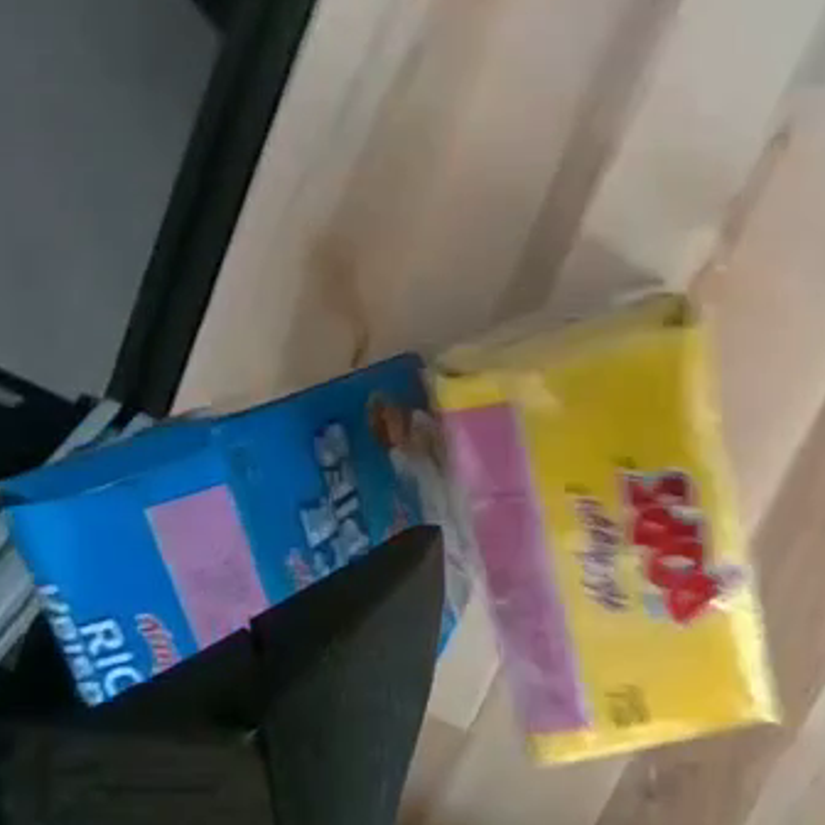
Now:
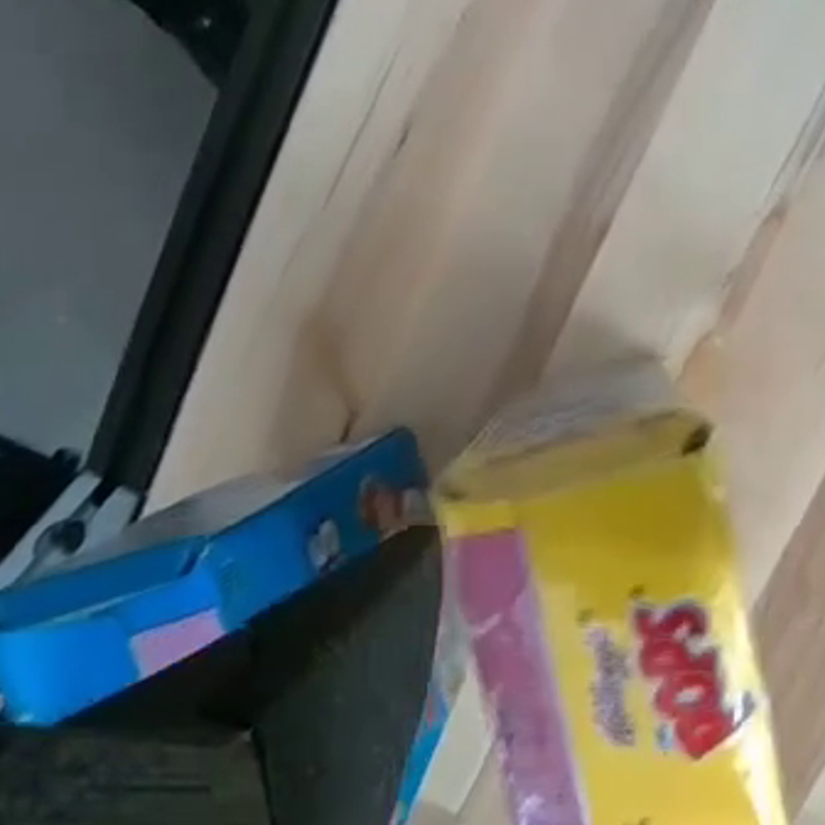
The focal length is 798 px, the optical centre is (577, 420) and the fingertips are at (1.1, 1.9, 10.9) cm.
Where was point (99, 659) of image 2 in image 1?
[117, 528]
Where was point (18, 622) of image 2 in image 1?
[43, 498]
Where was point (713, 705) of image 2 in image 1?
[698, 571]
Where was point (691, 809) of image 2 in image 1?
[678, 674]
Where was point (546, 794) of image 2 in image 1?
[539, 660]
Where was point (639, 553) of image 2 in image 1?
[627, 424]
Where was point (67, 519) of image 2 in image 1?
[91, 440]
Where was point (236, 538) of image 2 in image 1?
[247, 426]
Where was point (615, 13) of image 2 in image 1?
out of view
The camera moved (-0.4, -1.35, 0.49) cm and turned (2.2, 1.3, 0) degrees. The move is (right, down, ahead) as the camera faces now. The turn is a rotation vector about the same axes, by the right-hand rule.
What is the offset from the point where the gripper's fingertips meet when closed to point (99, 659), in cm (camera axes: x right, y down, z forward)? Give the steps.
In image 1: (117, 528)
Lens distortion: small
With the camera's turn undone = (117, 528) rotated by (-2.2, -1.3, 0) degrees = (90, 561)
Parallax in y = 561 - 659 = -98 px
Pixels from centre = 561 - 420 = 141 px
Depth = (focal length · move down - pixels from centre · move ahead) / parallax = (798 · (-1.35) - 141 · 0.49) / (-98) = (-1077.3 - 69.09) / (-98) = -1146.39 / (-98) = 11.7 cm
Right of the camera = (x - centre x) · depth / focal length = (99 - 577) · 11.7 / 798 = -7.0 cm
Down from the camera = (y - centre y) · depth / focal length = (659 - 420) · 11.7 / 798 = 3.5 cm
Offset = (right, down, depth) - fingertips = (-7.0, 3.5, 11.7) - (1.1, 1.9, 10.9) = (-8.1, 1.6, 0.8) cm
Would closing now pinch that exact spot? no
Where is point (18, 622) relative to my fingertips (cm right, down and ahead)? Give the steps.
In image 1: (43, 498)
Lens distortion: small
With the camera's turn undone = (43, 498) rotated by (-2.2, -1.3, 0) degrees = (14, 531)
Parallax in y = 531 - 622 = -91 px
Pixels from centre = 531 - 420 = 111 px
Depth = (focal length · move down - pixels from centre · move ahead) / parallax = (798 · (-1.35) - 111 · 0.49) / (-91) = (-1077.3 - 54.39) / (-91) = -1131.69 / (-91) = 12.4 cm
Right of the camera = (x - centre x) · depth / focal length = (18 - 577) · 12.4 / 798 = -8.7 cm
Down from the camera = (y - centre y) · depth / focal length = (622 - 420) · 12.4 / 798 = 3.1 cm
Offset = (right, down, depth) - fingertips = (-8.7, 3.1, 12.4) - (1.1, 1.9, 10.9) = (-9.8, 1.2, 1.5) cm
Would closing now pinch that exact spot? no
